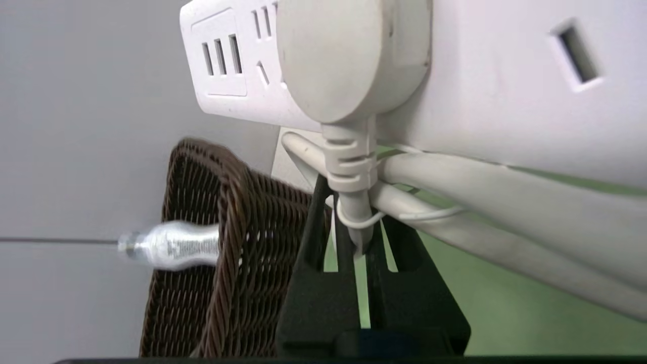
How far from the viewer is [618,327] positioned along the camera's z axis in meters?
0.11

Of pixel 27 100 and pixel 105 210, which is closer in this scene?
pixel 27 100

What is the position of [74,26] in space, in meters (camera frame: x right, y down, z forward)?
(-0.207, -0.129, 0.271)

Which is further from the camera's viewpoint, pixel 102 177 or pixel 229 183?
pixel 102 177

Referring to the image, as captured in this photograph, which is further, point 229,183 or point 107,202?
point 107,202

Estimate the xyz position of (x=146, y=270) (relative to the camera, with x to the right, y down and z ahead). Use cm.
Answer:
(-18.3, 9.5, 34.2)

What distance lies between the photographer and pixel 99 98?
29.1cm

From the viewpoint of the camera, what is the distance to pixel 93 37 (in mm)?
280

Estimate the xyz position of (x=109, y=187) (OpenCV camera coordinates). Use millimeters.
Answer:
(-201, 7, 309)

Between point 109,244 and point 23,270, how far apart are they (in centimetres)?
6.7

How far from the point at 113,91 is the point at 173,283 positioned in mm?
196

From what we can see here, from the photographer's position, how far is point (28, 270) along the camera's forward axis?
11.32 inches

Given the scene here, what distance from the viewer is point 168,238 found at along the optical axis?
285 mm

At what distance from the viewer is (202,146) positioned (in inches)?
9.04

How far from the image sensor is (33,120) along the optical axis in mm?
270

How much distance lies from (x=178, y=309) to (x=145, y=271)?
0.05 meters

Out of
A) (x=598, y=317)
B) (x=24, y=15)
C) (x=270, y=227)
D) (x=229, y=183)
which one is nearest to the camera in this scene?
(x=598, y=317)

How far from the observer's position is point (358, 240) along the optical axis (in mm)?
92

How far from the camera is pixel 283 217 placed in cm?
21.4

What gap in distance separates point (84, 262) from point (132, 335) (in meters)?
0.10

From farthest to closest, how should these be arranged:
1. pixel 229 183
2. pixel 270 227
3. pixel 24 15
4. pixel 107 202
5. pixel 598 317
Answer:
pixel 107 202 > pixel 24 15 > pixel 270 227 > pixel 229 183 > pixel 598 317

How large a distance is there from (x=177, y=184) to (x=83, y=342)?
18.3cm

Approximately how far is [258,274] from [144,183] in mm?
194
